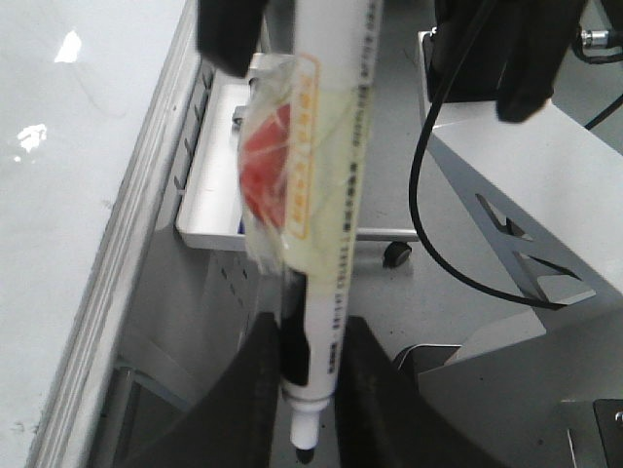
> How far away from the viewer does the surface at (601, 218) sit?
38.4 cm
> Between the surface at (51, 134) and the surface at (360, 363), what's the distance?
19.8 cm
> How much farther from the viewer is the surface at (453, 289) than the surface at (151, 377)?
77.0 cm
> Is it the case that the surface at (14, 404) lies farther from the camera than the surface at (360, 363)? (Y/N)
Y
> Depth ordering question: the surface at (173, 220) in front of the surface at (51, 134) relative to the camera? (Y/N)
N
